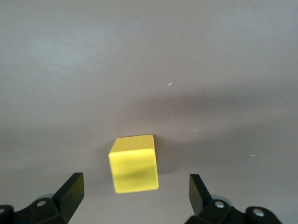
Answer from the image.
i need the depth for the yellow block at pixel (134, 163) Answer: About 7 inches.
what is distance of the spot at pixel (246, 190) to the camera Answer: About 10 inches.
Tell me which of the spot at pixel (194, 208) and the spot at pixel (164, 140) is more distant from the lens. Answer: The spot at pixel (164, 140).
